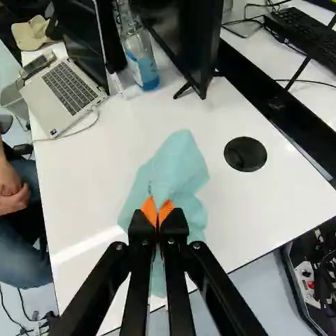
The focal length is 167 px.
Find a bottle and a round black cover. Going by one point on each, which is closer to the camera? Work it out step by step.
Bottle: at (144, 70), depth ≈ 44.8 cm
Round black cover: at (245, 155), depth ≈ 38.3 cm
Depths: 38.3 < 44.8
Closer: round black cover
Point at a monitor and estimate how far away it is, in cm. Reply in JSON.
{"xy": [188, 36], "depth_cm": 33.9}
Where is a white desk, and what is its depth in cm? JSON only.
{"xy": [90, 161], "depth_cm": 45.2}
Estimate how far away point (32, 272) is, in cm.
63.1
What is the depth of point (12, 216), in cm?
71.0
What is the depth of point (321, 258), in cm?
77.1
